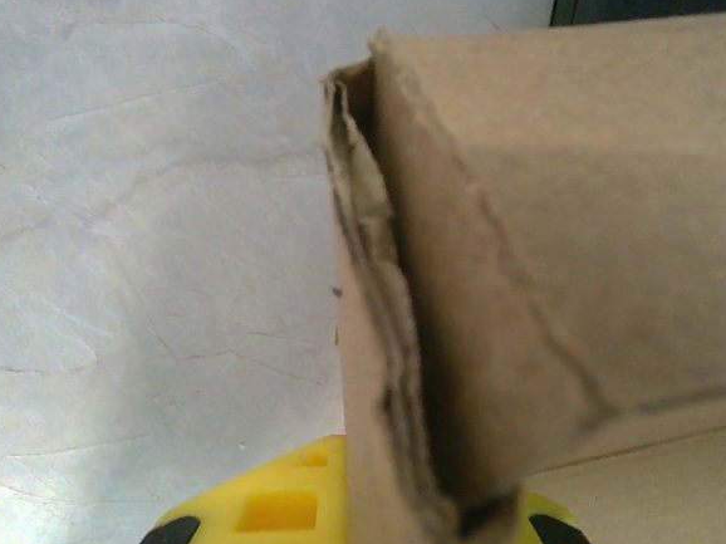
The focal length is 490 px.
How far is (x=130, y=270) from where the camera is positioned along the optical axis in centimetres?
29.9

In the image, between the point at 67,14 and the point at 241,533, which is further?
the point at 67,14

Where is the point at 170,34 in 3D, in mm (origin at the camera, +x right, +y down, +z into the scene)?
(-115, -142, 293)

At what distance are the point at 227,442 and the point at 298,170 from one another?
176 mm

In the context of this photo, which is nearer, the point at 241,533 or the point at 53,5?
the point at 241,533

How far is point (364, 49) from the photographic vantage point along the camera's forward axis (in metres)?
0.301

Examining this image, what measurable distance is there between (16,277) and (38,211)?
4.2 centimetres

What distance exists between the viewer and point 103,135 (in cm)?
29.4

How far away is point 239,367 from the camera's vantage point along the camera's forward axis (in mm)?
307

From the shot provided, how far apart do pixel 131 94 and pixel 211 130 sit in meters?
0.052

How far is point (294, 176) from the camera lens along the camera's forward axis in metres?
0.302

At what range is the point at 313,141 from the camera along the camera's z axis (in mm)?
301

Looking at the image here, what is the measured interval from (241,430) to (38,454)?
0.127 m

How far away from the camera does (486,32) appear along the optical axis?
0.304 metres

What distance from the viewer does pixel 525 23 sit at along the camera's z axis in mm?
305

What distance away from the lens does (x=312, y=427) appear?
1.022 ft

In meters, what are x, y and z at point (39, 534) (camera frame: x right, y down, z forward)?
(-0.204, 0.166, 0.305)

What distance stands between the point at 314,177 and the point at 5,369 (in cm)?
22.4

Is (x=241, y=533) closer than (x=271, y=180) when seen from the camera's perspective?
Yes

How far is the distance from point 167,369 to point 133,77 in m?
0.179

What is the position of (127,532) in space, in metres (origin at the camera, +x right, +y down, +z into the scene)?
(-0.150, 0.165, 0.308)
